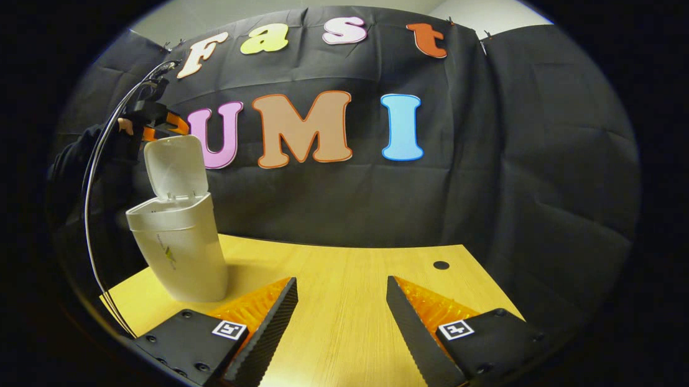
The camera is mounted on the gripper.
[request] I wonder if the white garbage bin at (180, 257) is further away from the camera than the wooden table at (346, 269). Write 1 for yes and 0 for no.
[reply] 0
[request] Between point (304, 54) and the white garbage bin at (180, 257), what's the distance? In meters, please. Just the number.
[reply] 0.866
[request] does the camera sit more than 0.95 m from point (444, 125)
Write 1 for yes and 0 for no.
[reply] 0
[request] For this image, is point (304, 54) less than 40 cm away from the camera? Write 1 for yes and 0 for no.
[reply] 0
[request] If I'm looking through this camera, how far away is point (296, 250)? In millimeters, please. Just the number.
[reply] 646
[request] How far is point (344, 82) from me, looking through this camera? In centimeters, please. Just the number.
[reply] 64.3
